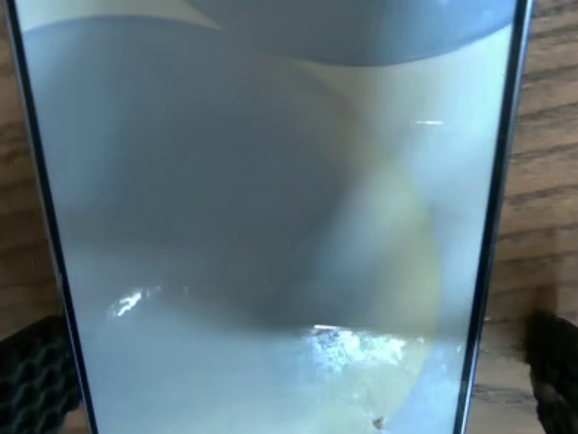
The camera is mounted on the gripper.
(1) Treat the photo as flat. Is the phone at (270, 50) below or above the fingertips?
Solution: above
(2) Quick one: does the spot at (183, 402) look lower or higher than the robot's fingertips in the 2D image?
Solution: lower
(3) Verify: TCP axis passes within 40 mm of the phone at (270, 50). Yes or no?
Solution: no
